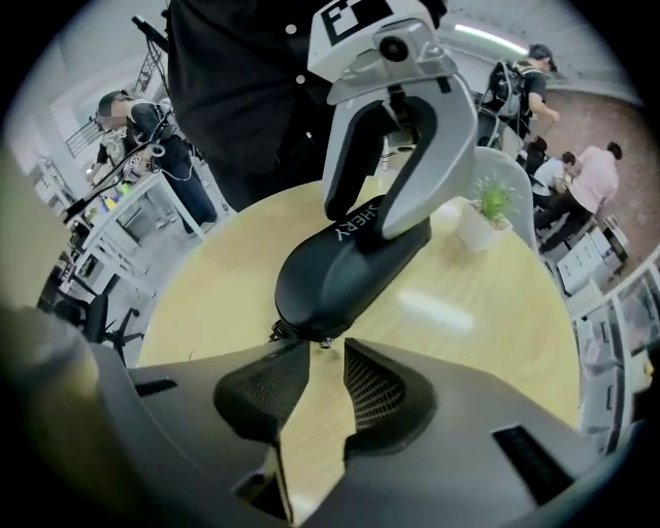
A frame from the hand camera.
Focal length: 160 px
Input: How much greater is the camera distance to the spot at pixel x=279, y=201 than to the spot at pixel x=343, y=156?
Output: 15.0 cm
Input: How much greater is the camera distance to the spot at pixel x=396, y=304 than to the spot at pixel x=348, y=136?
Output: 4.5 cm
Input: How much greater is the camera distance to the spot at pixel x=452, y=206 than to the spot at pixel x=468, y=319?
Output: 8.8 cm
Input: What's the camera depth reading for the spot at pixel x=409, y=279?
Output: 14.5 cm
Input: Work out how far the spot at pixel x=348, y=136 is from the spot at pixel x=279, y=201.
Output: 18.3 cm
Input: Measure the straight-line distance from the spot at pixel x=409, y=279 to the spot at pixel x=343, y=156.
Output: 12.5 cm
